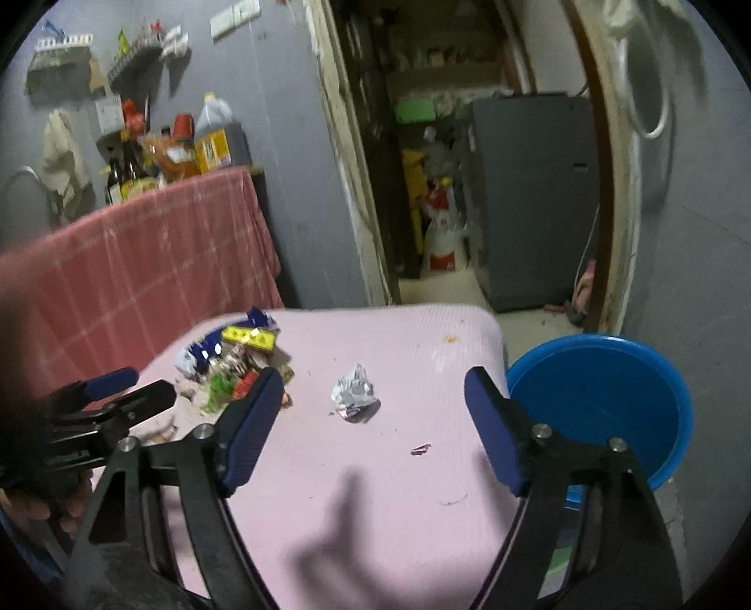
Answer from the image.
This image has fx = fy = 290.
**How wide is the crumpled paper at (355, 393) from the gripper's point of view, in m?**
The real width of the crumpled paper at (355, 393) is roughly 0.034 metres.

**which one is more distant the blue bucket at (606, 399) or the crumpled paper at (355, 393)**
For the blue bucket at (606, 399) versus the crumpled paper at (355, 393), the deeper object is the blue bucket.

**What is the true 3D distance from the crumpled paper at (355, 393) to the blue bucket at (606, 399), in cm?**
As the crow flies, the crumpled paper at (355, 393) to the blue bucket at (606, 399) is 41.0 centimetres.

